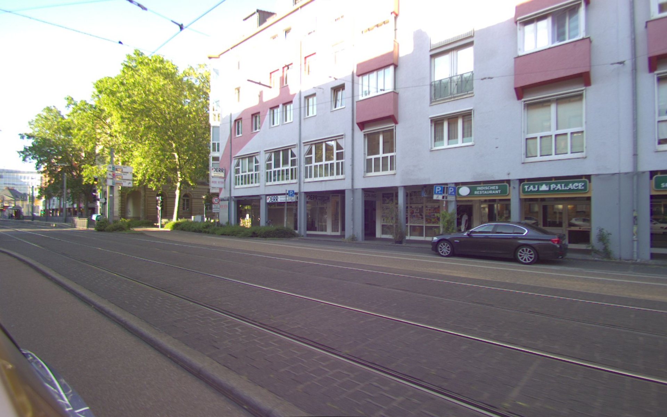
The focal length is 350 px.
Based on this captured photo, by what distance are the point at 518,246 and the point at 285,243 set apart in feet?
44.7

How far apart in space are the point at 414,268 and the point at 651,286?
5.41 meters

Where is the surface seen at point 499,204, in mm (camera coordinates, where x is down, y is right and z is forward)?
(-140, 8931, 18045)

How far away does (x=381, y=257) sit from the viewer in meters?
13.8

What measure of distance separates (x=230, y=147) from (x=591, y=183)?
25353mm

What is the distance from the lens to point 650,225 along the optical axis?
11954mm

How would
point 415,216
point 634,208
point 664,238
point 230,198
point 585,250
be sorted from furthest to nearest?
1. point 230,198
2. point 415,216
3. point 585,250
4. point 664,238
5. point 634,208

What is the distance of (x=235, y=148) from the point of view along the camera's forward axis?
2963cm

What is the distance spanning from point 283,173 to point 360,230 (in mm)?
8390

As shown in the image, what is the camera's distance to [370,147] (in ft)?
73.2

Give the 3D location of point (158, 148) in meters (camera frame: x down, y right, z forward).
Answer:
(-6.40, -18.90, 38.69)

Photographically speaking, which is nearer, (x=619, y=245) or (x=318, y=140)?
(x=619, y=245)

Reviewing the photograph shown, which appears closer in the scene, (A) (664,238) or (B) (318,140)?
(A) (664,238)

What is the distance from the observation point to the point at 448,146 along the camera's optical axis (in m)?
17.0

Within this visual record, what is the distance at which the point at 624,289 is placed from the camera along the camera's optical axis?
7461 millimetres

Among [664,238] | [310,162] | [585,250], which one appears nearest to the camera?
[664,238]

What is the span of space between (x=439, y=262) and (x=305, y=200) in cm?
1296

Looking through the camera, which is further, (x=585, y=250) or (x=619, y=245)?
(x=585, y=250)

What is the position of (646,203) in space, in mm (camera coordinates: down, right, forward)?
(-123, 11045, 12030)

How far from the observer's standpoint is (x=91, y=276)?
7.96 metres

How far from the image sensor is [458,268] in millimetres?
10500

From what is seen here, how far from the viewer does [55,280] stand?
7425 mm

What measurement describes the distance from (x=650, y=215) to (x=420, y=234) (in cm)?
1086
